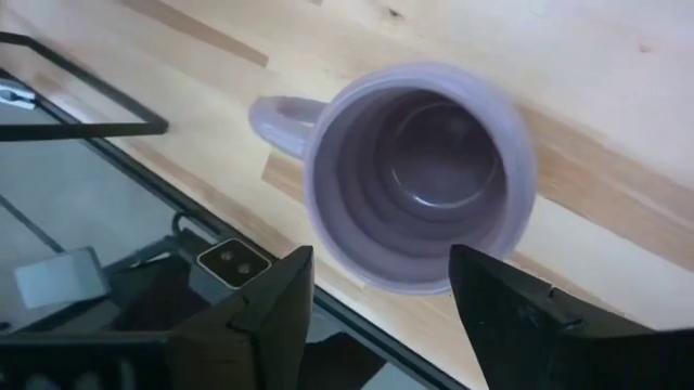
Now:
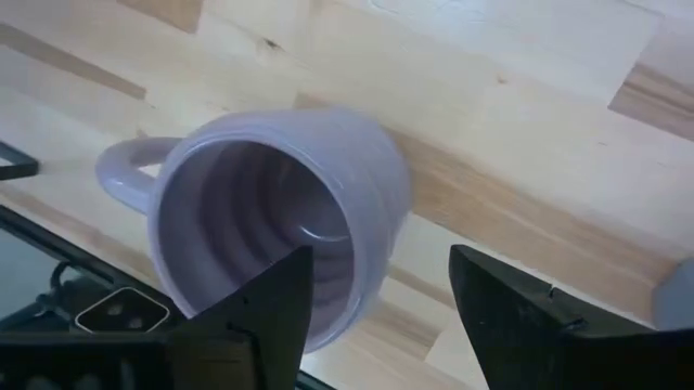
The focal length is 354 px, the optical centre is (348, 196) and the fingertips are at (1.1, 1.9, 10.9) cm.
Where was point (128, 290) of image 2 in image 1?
[235, 241]
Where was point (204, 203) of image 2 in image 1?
[344, 155]
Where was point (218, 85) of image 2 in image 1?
[338, 53]
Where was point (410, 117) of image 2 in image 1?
[534, 88]
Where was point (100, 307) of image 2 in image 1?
[214, 251]
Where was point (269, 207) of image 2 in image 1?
[383, 170]
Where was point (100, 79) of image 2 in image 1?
[226, 46]
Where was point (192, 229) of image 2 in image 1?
[331, 179]
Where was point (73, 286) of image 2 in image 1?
[189, 233]
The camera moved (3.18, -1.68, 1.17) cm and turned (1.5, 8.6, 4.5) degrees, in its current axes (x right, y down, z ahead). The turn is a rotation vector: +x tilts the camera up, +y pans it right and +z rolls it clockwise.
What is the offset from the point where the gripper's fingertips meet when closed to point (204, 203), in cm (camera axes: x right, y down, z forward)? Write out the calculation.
Match in image 1: (344, 155)
Lens distortion: small
Without the rotation = (344, 155) rotated by (-1.5, -8.6, -4.5) degrees = (288, 166)
Parallax in x = 288 − 204 = 84 px
Pixels from centre = 288 − 348 = -60 px
Depth = (focal length × move right − pixels from centre × move ahead) ÷ parallax = (354 × 3.18 − (-60) × 1.17) ÷ 84 = (1125.72 − (-70.2)) ÷ 84 = 1195.92 ÷ 84 = 14.2 cm
Right of the camera = (x − centre x) × depth ÷ focal length = (204 − 348) × 14.2 ÷ 354 = -5.8 cm
Down from the camera = (y − centre y) × depth ÷ focal length = (203 − 196) × 14.2 ÷ 354 = 0.3 cm
From the fingertips = (right, down, depth) − fingertips = (-5.8, 0.3, 14.2) − (1.1, 1.9, 10.9) = (-6.9, -1.6, 3.3) cm
Between the fingers? no
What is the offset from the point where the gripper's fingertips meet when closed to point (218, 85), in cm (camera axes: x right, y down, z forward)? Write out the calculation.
Match in image 1: (338, 53)
Lens distortion: small
Without the rotation = (338, 53) rotated by (-1.5, -8.6, -4.5) degrees = (274, 65)
Parallax in x = 274 − 218 = 56 px
Pixels from centre = 274 − 348 = -74 px
Depth = (focal length × move right − pixels from centre × move ahead) ÷ parallax = (354 × 3.18 − (-74) × 1.17) ÷ 56 = (1125.72 − (-86.58)) ÷ 56 = 1212.3 ÷ 56 = 21.6 cm
Right of the camera = (x − centre x) × depth ÷ focal length = (218 − 348) × 21.6 ÷ 354 = -7.9 cm
Down from the camera = (y − centre y) × depth ÷ focal length = (85 − 196) × 21.6 ÷ 354 = -6.8 cm
From the fingertips = (right, down, depth) − fingertips = (-7.9, -6.8, 21.6) − (1.1, 1.9, 10.9) = (-9.0, -8.7, 10.7) cm
Between the fingers? no
